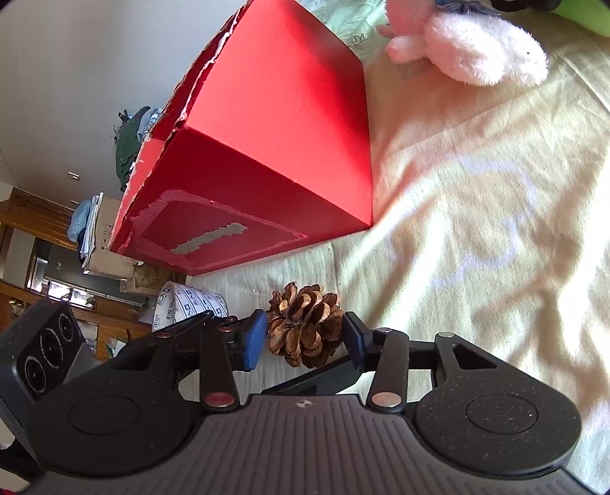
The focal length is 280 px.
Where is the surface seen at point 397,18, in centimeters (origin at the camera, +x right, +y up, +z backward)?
(6.3, 15.6, -13.8)

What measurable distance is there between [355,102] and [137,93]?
930 millimetres

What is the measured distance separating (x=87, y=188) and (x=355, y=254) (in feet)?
6.35

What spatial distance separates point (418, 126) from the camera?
0.18 metres

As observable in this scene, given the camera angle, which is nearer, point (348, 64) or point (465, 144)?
point (465, 144)

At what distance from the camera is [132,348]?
0.240 feet

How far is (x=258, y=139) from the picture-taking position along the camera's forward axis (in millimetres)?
131

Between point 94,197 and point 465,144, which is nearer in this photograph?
point 465,144

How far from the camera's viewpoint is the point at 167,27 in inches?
20.82

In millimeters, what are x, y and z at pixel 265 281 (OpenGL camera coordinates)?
(-36, -30, -258)

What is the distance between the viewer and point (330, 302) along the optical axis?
0.14m

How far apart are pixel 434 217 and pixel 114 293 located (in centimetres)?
364.1

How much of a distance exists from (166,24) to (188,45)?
0.10 metres

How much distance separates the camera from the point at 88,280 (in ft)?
8.84

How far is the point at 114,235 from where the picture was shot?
295 millimetres

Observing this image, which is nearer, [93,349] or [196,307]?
[196,307]

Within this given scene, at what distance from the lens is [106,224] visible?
106.5cm

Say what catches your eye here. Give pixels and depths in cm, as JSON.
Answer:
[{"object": "pine cone", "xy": [305, 324], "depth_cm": 13.2}, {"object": "cream cloth", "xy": [477, 229], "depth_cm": 13.4}]
